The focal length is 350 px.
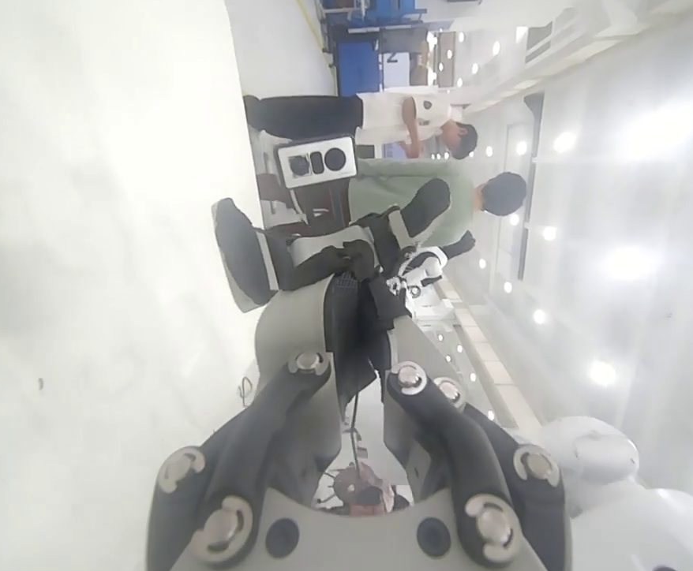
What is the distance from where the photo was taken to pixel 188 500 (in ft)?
0.228

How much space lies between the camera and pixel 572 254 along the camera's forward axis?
184.67 inches

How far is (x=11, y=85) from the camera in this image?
247 millimetres

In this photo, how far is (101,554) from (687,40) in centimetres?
544.1

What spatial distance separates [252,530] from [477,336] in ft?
20.892

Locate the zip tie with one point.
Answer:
[354,420]

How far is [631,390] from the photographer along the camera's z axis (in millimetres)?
3909

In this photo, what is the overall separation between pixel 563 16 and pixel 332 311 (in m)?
6.046

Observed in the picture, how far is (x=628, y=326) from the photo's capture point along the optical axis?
3.933 m

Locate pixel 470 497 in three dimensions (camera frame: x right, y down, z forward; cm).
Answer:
(2.3, 3.8, 6.1)

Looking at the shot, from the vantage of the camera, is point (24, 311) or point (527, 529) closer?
point (527, 529)

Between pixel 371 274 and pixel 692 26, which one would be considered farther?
pixel 692 26

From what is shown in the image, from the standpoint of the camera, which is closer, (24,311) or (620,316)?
(24,311)

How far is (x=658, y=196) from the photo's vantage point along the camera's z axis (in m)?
3.596

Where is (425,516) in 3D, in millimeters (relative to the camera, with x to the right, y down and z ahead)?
(14, 41, 62)

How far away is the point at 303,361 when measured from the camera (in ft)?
0.314

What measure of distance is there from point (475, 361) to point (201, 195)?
5801mm

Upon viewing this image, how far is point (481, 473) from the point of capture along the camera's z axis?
6.6 centimetres
